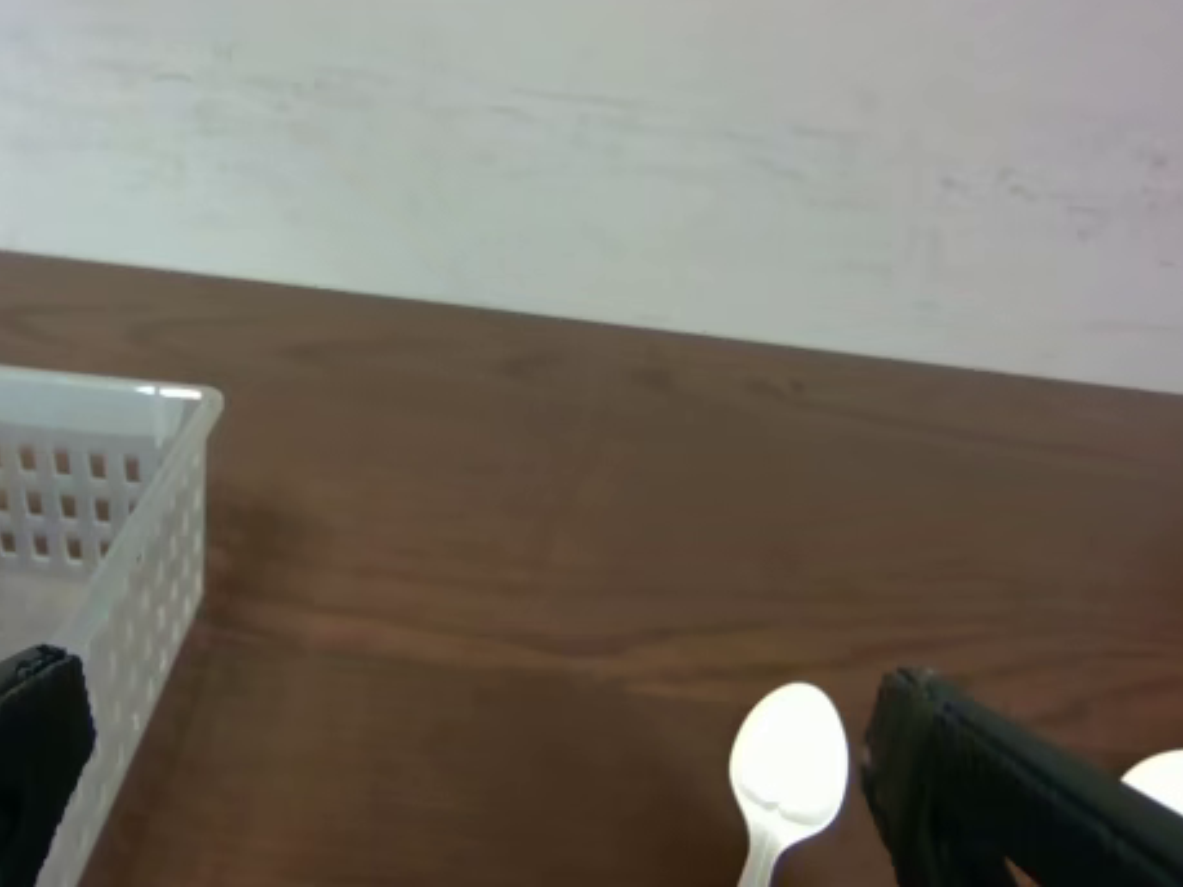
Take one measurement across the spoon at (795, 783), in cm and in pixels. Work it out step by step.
Physical size ≈ 3.8 cm
Endpoints: (734, 789), (847, 778)
Apparent size = √((847 - 734)² + (789 - 778)²) = 114 px
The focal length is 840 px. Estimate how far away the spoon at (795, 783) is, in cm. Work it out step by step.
Depth = focal length · physical size / apparent size = 840 · 3.8 / 114 = 28.0 cm
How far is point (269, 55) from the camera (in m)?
0.526
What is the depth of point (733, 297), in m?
0.593
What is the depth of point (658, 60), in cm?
51.5
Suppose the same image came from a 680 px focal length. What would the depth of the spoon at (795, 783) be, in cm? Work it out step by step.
Depth = focal length · physical size / apparent size = 680 · 3.8 / 114 = 22.7 cm
